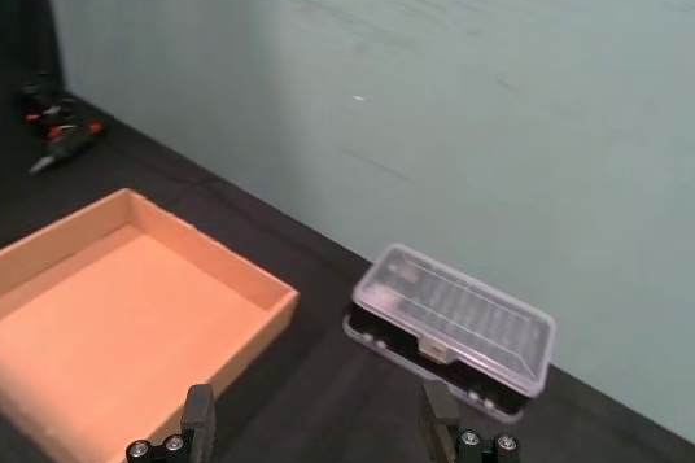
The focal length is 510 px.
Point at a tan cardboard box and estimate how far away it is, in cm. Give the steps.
Position in the image: (86, 328)
Edges: (1, 411), (183, 223)
Apparent span = √((183 - 1)² + (411 - 223)²) = 262 px
True span ≈ 20.8 cm
Distance from the camera = focal length · true span / apparent span = 510 · 20.8 / 262 = 40.5 cm
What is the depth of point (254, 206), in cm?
56.9
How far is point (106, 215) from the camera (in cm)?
48.3
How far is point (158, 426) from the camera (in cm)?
30.7
